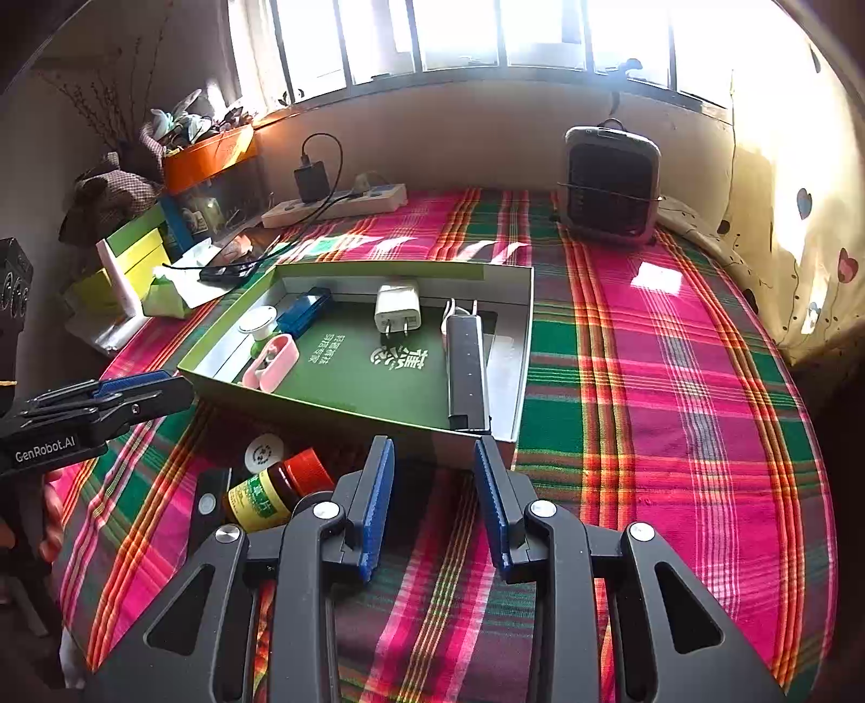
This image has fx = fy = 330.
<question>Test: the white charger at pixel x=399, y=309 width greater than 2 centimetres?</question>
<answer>Yes</answer>
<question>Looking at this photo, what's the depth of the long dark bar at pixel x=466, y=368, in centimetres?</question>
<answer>Somewhere near 18.7 centimetres.</answer>
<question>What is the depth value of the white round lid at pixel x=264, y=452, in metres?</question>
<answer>The white round lid at pixel x=264, y=452 sits about 0.165 metres away.</answer>
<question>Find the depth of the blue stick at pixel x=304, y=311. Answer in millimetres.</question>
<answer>About 262 millimetres from the camera.</answer>
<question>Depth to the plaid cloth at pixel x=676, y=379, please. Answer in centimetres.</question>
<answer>It's 18.5 centimetres away.</answer>
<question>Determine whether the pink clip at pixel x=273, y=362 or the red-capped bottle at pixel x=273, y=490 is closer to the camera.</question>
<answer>The red-capped bottle is closer to the camera.</answer>
